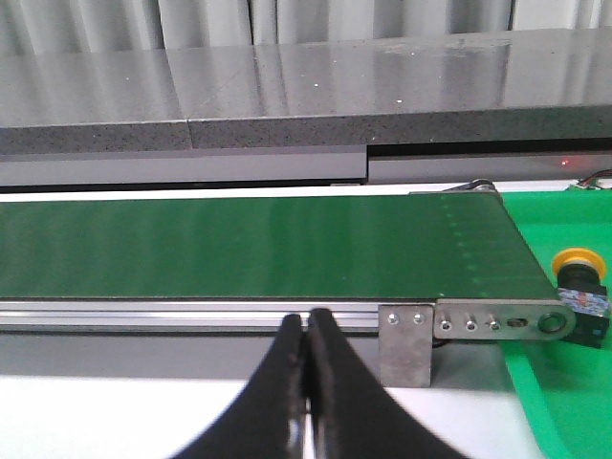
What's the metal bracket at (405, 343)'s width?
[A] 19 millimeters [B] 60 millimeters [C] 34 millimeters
[C] 34 millimeters
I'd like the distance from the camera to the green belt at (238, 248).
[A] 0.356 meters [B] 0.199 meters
[A] 0.356 meters
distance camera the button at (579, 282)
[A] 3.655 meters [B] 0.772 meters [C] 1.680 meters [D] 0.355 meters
[D] 0.355 meters
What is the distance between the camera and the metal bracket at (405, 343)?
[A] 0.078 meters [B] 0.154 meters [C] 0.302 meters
[C] 0.302 meters
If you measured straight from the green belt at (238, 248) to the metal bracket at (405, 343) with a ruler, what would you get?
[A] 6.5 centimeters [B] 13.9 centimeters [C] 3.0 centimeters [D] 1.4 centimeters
[B] 13.9 centimeters
